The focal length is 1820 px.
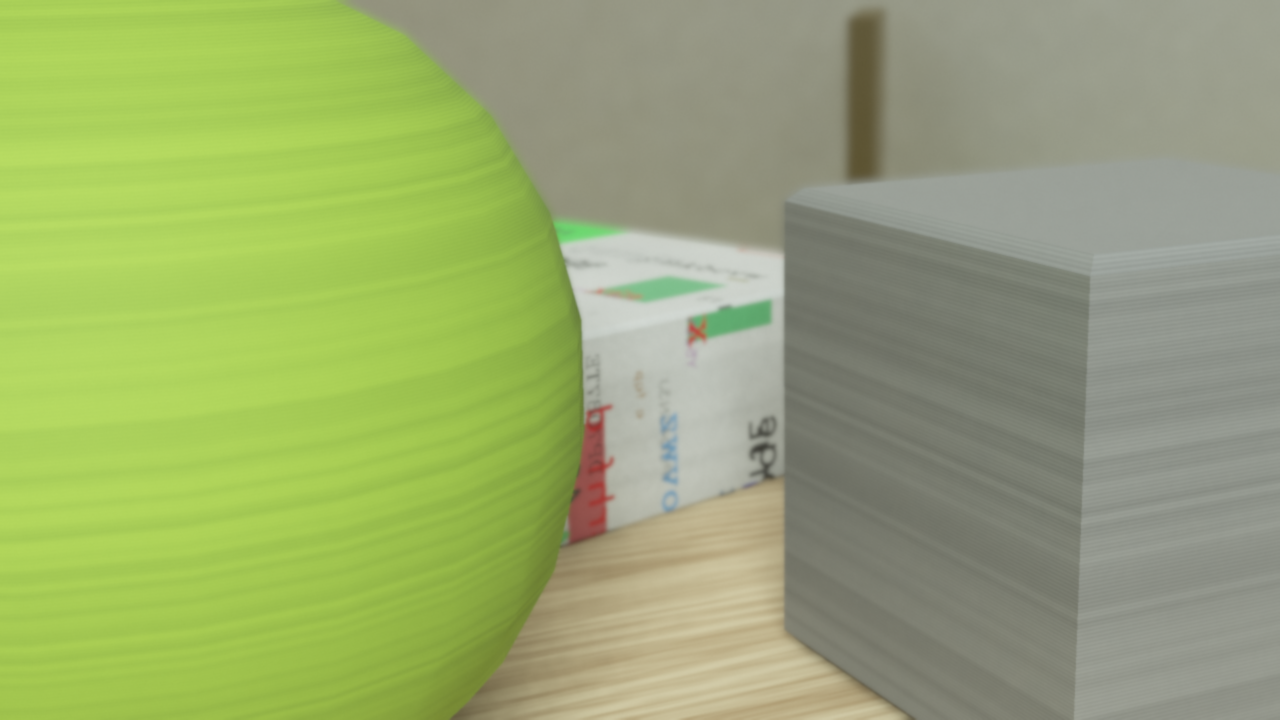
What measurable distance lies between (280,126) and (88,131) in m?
0.01

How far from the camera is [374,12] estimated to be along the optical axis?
4182 millimetres

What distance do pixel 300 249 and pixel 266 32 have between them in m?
0.02

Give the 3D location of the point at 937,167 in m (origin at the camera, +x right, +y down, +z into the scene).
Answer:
(0.632, -0.409, 3.871)

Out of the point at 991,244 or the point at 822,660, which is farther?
the point at 822,660

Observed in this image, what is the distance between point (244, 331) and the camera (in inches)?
4.74

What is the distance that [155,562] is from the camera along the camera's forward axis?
0.12m

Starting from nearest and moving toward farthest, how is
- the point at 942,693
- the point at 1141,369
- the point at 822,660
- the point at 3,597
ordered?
the point at 3,597
the point at 1141,369
the point at 942,693
the point at 822,660

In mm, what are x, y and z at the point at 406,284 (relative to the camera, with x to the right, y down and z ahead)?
(-16, -5, 128)

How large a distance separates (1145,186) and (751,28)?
150.18 inches

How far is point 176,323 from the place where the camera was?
0.388 ft

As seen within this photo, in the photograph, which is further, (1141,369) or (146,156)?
(1141,369)

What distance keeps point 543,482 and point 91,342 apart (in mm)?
39

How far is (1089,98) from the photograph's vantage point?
3.75 meters

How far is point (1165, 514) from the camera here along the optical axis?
149 mm

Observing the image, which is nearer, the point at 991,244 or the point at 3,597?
the point at 3,597

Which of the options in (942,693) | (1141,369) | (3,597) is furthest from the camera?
(942,693)

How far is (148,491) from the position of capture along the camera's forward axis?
0.12m

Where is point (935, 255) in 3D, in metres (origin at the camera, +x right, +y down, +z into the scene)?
(0.026, -0.009, 0.161)

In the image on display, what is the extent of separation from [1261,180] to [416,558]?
10.0 cm

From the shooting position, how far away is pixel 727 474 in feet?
0.81

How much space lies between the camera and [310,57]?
133 millimetres

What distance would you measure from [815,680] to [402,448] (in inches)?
2.87
